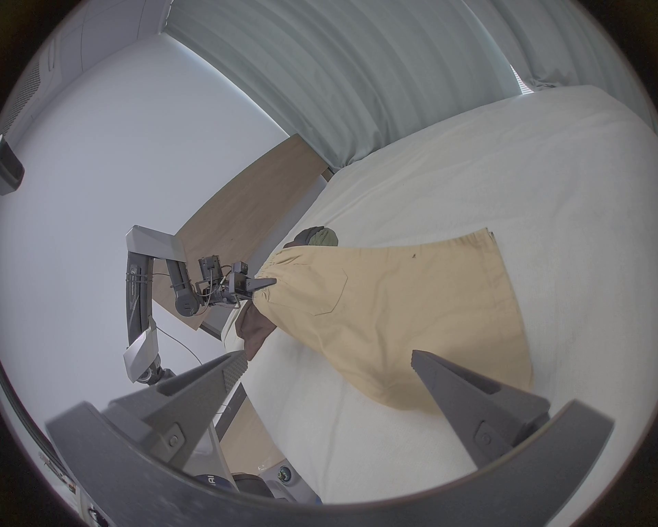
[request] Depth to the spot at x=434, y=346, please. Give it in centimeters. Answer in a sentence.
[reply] The camera is separated from the spot at x=434, y=346 by 19.0 cm.
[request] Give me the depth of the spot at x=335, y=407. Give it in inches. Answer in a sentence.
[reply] From where the picture was taken, the spot at x=335, y=407 is about 9.0 in away.
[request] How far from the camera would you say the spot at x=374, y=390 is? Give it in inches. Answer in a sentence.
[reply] The distance between the lens and the spot at x=374, y=390 is 7.8 in.
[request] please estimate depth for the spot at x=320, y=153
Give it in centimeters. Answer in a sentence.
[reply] The spot at x=320, y=153 lies at roughly 129.7 cm from the camera.
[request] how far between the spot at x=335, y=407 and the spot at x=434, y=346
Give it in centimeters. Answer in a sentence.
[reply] Measured in 3D, the distance from the spot at x=335, y=407 to the spot at x=434, y=346 is 17.5 cm.
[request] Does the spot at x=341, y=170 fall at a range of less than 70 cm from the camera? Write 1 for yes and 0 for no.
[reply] 0
